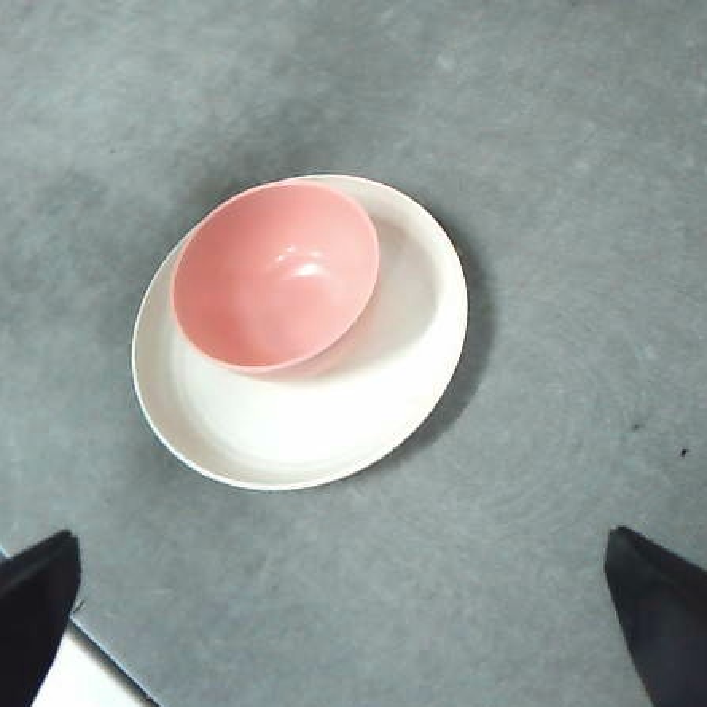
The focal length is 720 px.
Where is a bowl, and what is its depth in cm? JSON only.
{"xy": [277, 269], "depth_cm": 44.0}
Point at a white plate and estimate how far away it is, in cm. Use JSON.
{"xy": [300, 429], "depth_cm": 40.4}
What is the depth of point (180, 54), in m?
0.566
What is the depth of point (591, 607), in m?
0.338
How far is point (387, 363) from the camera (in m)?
0.407
